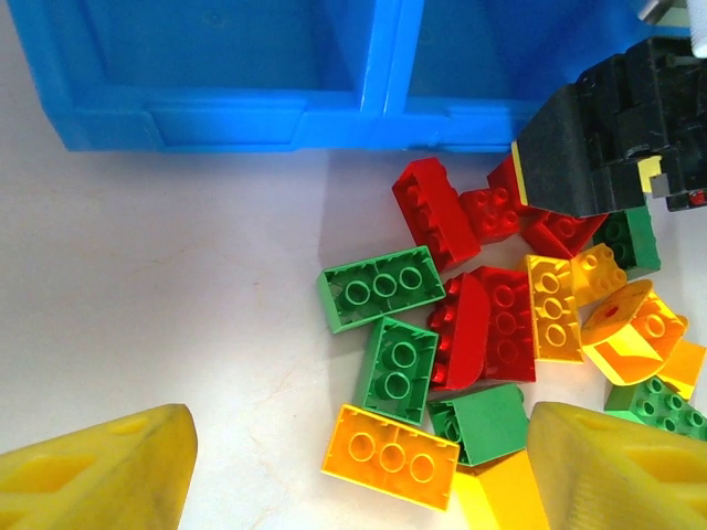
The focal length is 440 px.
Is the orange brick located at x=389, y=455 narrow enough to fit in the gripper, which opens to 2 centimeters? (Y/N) N
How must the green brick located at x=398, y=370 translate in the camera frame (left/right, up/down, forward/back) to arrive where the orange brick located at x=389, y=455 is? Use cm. left 0.6, then down 3.5, then back 2.1
